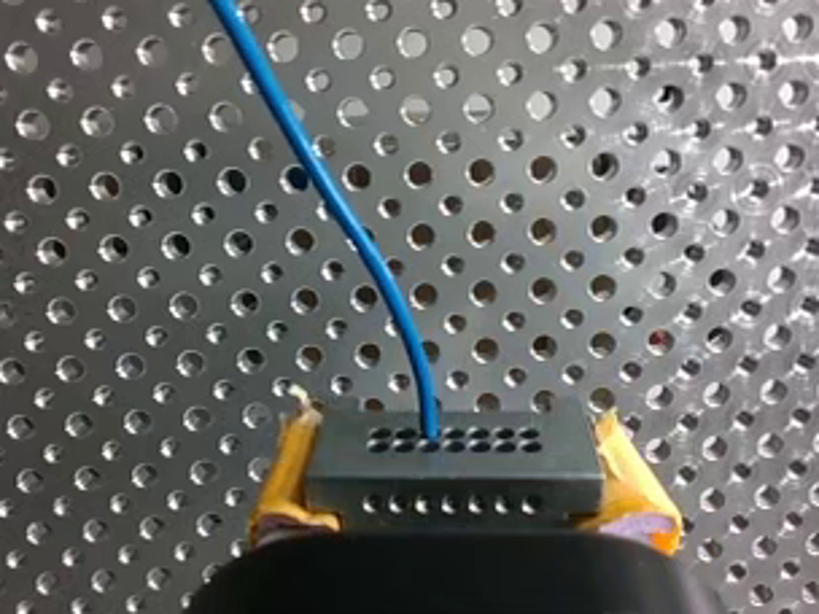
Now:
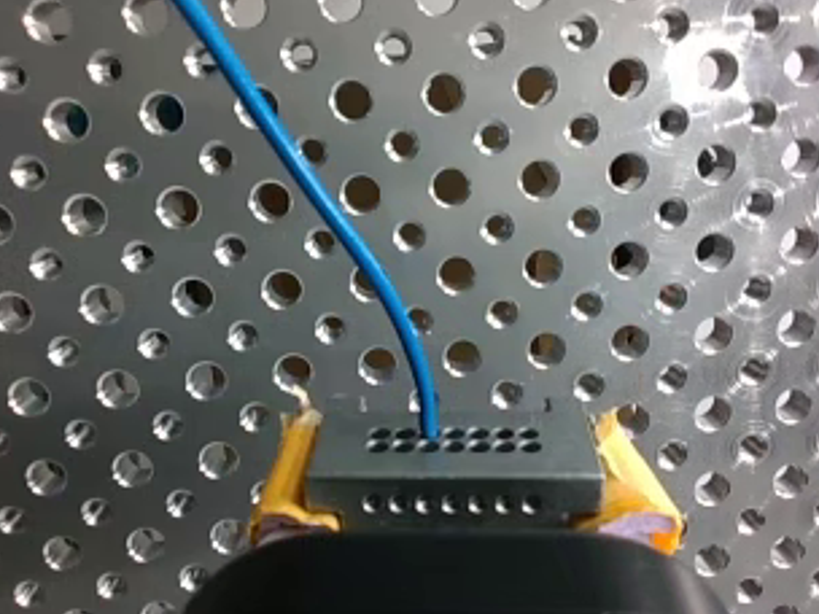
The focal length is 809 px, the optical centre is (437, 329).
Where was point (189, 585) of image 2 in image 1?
hidden
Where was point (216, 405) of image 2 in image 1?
hidden
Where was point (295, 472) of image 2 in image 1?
on the gripper
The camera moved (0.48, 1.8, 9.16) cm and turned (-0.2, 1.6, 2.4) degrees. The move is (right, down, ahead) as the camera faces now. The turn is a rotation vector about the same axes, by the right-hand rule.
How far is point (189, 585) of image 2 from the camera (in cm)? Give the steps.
Match in image 1: hidden, so can't triangulate
Estimated depth ≈ 20.3 cm
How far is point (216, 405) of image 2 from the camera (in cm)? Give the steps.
Match in image 1: hidden, so can't triangulate
Estimated depth ≈ 19.1 cm
